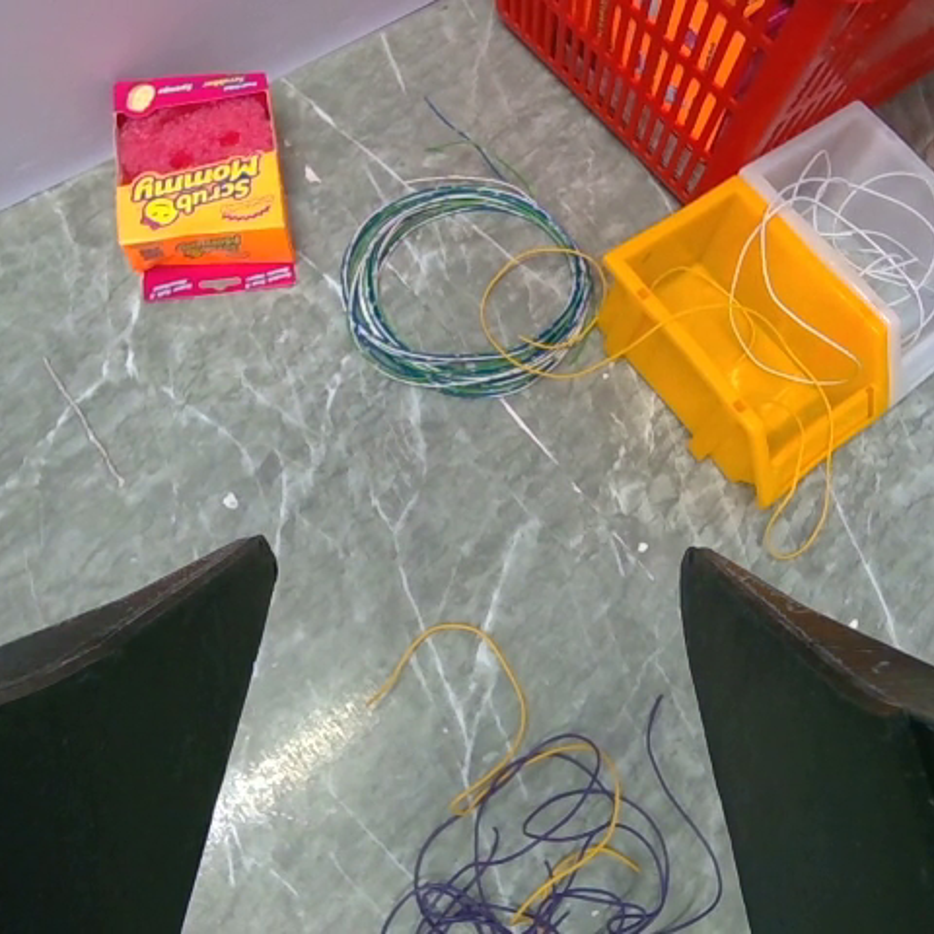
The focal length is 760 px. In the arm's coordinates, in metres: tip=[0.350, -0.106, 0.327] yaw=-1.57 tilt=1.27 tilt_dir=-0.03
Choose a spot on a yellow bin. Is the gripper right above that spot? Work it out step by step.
Yellow bin: at (754, 419)
Where the gripper would land: (446, 708)
Offset right in the picture ≈ 0.169 m
Offset up in the picture ≈ 0.155 m
Picture right, in the arm's axes = (cos(yaw), sin(yaw)) = (cos(-1.57), sin(-1.57)) = (0.001, -1.000)
Picture up, in the arm's axes = (-sin(yaw), cos(yaw)) = (1.000, 0.001)
Move = offset right × picture right + offset up × picture up = 0.169 × (0.001, -1.000) + 0.155 × (1.000, 0.001) = (0.155, -0.169) m
New position = tip + move = (0.350, -0.106) + (0.155, -0.169) = (0.505, -0.275) m
Distance to move = √(0.155² + (-0.169)²) = 0.229 m
Lined up (within 0.02 m)? 0.229 ≥ 0.02, so no
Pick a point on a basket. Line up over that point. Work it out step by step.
Basket: at (703, 82)
Where the gripper would land: (446, 708)
Offset right in the picture ≈ 0.144 m
Offset up in the picture ≈ 0.366 m
Picture right, in the arm's axes = (cos(yaw), sin(yaw)) = (cos(-1.57), sin(-1.57)) = (0.001, -1.000)
Picture up, in the arm's axes = (-sin(yaw), cos(yaw)) = (1.000, 0.001)
Move = offset right × picture right + offset up × picture up = 0.144 × (0.001, -1.000) + 0.366 × (1.000, 0.001) = (0.366, -0.144) m
New position = tip + move = (0.350, -0.106) + (0.366, -0.144) = (0.716, -0.250) m
Distance to move = √(0.366² + (-0.144)²) = 0.393 m
Lined up before moving (within 0.02 m)? 0.393 ≥ 0.02, so no
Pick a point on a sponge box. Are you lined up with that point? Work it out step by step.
Sponge box: at (201, 195)
Where the gripper would land: (446, 708)
Offset right in the picture ≈ -0.172 m
Offset up in the picture ≈ 0.312 m
Picture right, in the arm's axes = (cos(yaw), sin(yaw)) = (cos(-1.57), sin(-1.57)) = (0.001, -1.000)
Picture up, in the arm's axes = (-sin(yaw), cos(yaw)) = (1.000, 0.001)
Move = offset right × picture right + offset up × picture up = -0.172 × (0.001, -1.000) + 0.312 × (1.000, 0.001) = (0.312, 0.172) m
New position = tip + move = (0.350, -0.106) + (0.312, 0.172) = (0.662, 0.066) m
Distance to move = √(0.312² + 0.172²) = 0.356 m
Lined up (within 0.02 m)? 0.356 ≥ 0.02, so no
